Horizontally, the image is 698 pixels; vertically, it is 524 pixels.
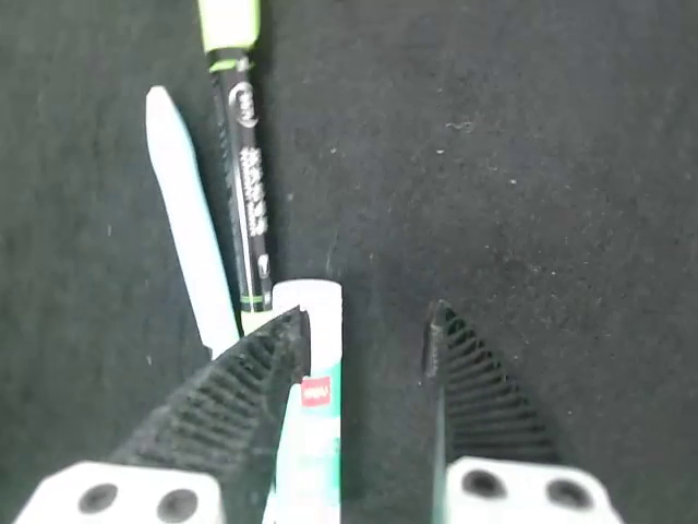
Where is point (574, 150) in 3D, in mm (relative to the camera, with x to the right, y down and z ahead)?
(69, -32, 147)

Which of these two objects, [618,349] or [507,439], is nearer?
[507,439]

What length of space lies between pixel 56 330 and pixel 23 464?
0.05 m

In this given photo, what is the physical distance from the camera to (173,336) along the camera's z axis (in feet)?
0.50

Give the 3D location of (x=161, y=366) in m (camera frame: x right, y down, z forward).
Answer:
(-0.056, 0.034, 0.154)

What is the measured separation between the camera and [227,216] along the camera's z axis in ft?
0.48

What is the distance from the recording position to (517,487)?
7.5 centimetres

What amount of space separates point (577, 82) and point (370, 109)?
6.1 cm

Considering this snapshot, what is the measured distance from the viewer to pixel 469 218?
0.492 feet

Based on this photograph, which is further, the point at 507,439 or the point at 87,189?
the point at 87,189

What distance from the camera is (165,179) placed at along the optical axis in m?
0.14

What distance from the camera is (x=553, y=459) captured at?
84mm

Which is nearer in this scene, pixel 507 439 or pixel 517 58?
pixel 507 439

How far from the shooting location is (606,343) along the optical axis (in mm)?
160

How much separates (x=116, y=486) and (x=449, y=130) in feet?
0.39

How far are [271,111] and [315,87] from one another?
0.01m

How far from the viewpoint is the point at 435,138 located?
0.475ft
